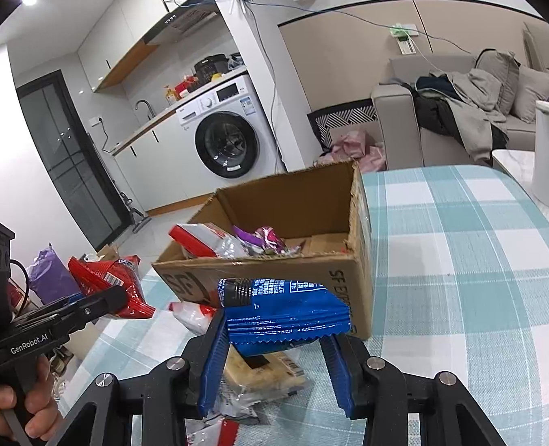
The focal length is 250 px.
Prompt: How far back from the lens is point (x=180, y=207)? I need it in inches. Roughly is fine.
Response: 96

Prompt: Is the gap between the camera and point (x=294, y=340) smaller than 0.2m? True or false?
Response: true

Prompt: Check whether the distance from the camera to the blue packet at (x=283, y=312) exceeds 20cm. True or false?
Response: false

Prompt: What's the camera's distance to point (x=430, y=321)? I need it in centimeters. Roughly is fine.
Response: 18

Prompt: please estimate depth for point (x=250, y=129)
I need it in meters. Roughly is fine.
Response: 1.59

